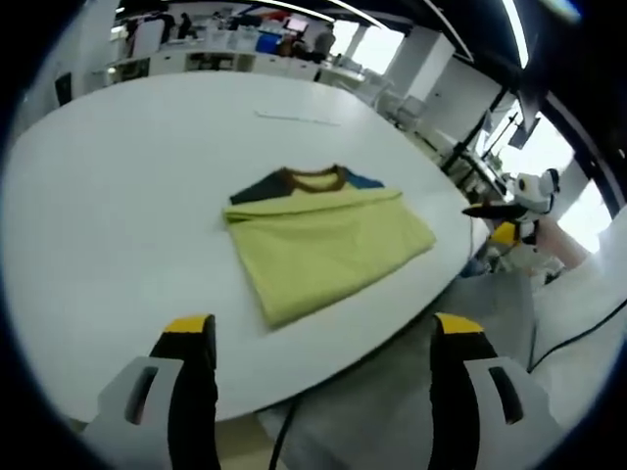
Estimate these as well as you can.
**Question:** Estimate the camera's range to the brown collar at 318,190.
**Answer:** I'd say 14.1 inches.

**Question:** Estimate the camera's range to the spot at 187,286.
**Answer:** I'd say 7.3 inches.

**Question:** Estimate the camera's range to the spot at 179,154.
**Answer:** I'd say 11.7 inches.

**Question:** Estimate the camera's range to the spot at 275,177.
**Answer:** I'd say 13.2 inches.

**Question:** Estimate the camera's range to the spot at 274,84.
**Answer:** I'd say 29.1 inches.

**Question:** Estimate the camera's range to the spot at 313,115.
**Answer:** I'd say 24.1 inches.

